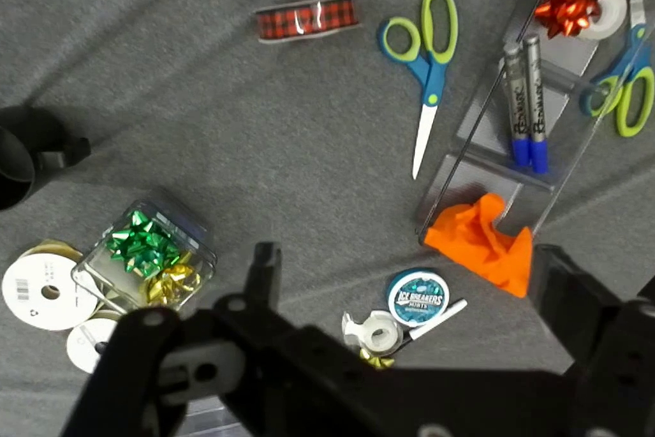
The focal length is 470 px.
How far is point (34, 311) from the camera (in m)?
0.539
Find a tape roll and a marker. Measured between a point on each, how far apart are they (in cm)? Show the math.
Tape roll: at (51, 303), depth ≈ 53.8 cm
Marker: at (539, 152), depth ≈ 52.2 cm
Difference across the image ≈ 57.9 cm
Depth difference = 53.8 − 52.2 = 1.6 cm
Straight-line distance = √(difference across the image² + depth difference²) = √(57.9² + 1.6²) = 57.9 cm
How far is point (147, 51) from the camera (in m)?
0.470
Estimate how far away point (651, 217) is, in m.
0.623
